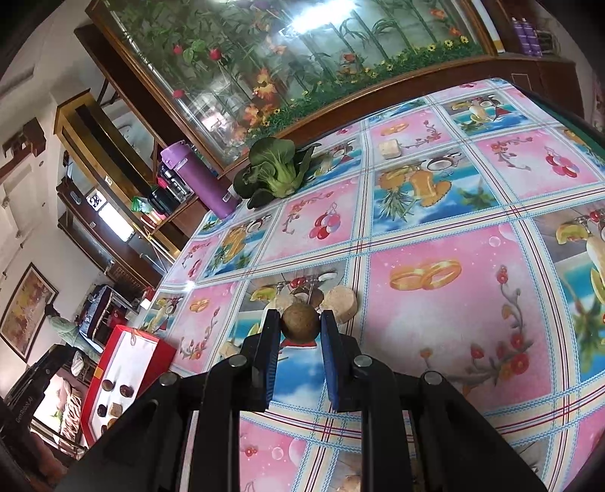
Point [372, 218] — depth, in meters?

0.22 meters

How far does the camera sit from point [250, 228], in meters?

0.39 meters

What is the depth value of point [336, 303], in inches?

6 inches

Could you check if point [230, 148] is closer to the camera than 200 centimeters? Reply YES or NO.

YES

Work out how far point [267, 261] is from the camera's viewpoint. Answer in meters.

0.28 meters

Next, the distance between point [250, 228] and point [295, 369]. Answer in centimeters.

27 centimeters

